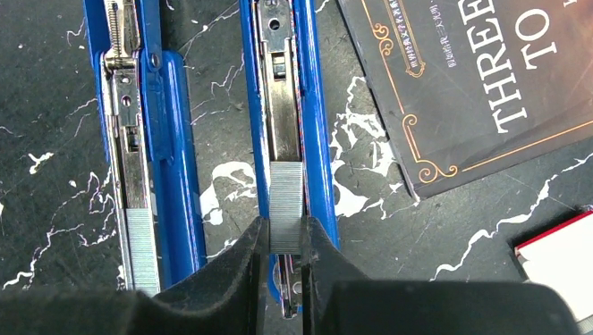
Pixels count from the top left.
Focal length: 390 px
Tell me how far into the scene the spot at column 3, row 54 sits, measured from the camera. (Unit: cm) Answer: 18.6 cm.
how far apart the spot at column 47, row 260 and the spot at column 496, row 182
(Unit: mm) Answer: 229 mm.
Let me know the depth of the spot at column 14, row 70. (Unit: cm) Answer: 18.7 cm.
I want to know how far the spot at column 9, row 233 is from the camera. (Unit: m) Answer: 0.201 m.
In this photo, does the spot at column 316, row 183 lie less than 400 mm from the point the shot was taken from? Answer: Yes.
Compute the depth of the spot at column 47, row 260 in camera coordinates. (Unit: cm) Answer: 20.2 cm.
